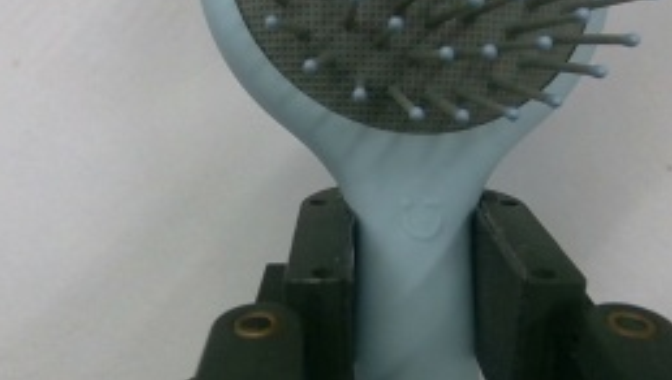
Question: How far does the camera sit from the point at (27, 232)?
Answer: 7.3 in

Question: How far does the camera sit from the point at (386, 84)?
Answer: 3.4 in

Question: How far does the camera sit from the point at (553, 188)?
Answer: 6.4 in

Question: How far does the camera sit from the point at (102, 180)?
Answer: 7.5 in

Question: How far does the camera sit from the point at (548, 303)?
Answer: 2.9 in

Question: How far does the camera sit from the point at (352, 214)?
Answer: 3.7 in

